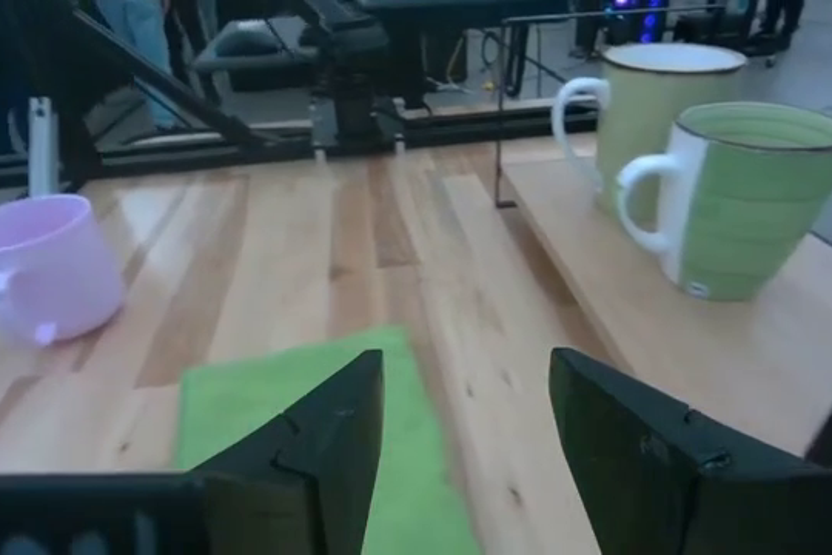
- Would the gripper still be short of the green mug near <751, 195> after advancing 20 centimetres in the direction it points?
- Nope.
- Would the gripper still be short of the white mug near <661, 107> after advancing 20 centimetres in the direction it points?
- Yep.
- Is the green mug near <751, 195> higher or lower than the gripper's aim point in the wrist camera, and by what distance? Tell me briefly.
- About 0.5 centimetres up.
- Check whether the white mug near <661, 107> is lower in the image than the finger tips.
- Nope.
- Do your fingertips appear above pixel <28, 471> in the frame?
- Yep.
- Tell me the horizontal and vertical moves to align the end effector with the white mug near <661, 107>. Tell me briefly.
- The offset is 15.8 centimetres right and 4.7 centimetres up.
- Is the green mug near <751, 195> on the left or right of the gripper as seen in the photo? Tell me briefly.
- Right, that's it.
